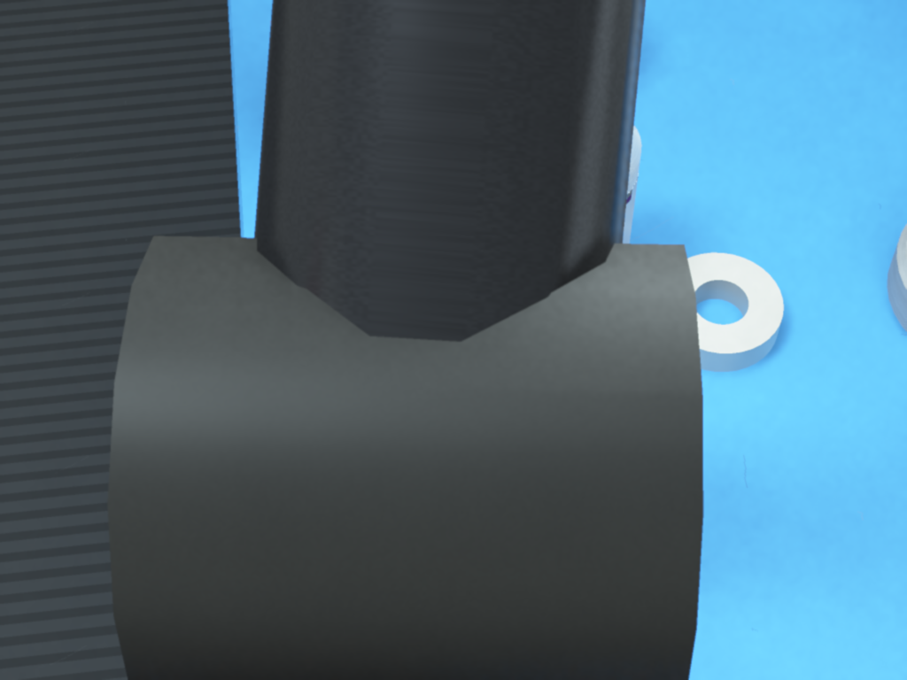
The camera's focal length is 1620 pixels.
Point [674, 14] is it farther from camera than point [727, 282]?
Yes
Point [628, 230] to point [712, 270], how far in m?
Approx. 0.071 m
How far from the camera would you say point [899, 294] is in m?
Approx. 0.928 m
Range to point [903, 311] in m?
Approx. 0.927 m
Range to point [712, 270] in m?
Approx. 0.940 m
